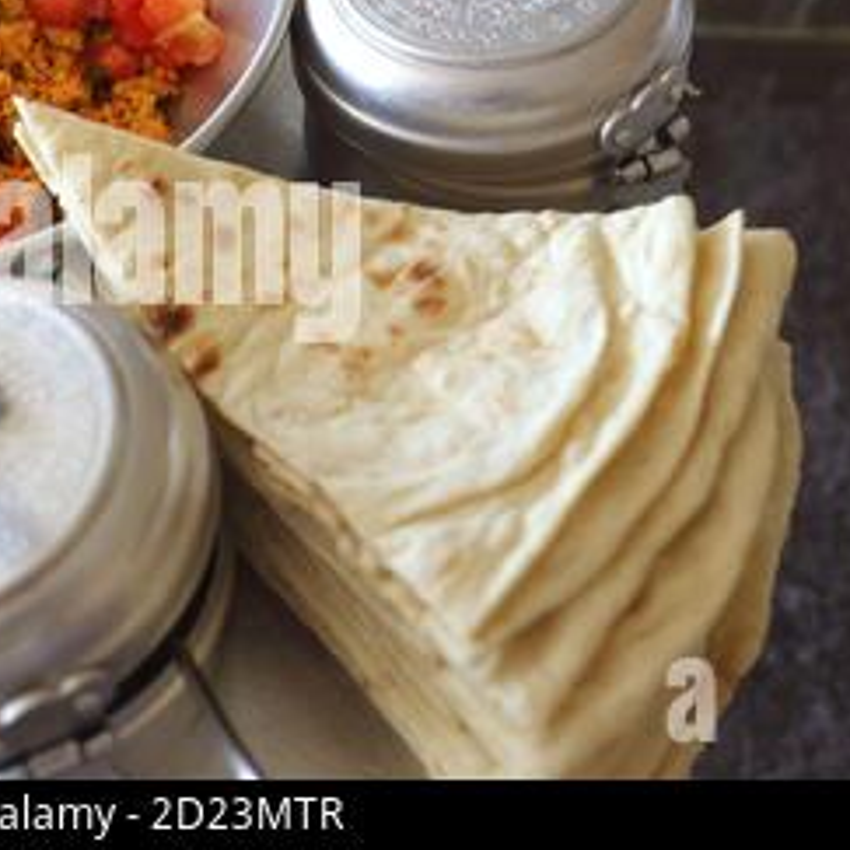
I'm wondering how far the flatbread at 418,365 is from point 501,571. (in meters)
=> roughly 0.057 m
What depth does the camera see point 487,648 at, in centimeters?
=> About 44.5 cm from the camera.
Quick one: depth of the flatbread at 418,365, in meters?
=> It's about 0.484 m away.
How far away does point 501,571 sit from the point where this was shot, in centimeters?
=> It's about 44.7 cm away.
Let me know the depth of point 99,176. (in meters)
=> Somewhere near 0.513 m.
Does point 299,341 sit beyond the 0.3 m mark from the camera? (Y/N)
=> Y
